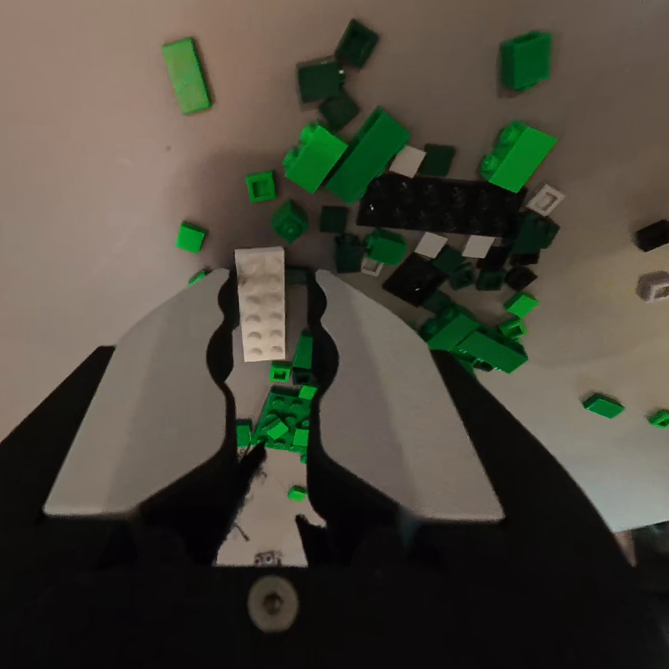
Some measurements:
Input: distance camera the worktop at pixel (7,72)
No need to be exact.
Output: 93 millimeters
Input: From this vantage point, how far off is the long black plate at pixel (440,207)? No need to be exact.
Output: 134 millimeters
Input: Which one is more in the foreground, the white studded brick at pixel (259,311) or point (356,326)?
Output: point (356,326)
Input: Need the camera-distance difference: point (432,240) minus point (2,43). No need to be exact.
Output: 52 millimeters
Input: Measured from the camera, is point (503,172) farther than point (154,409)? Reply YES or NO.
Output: YES
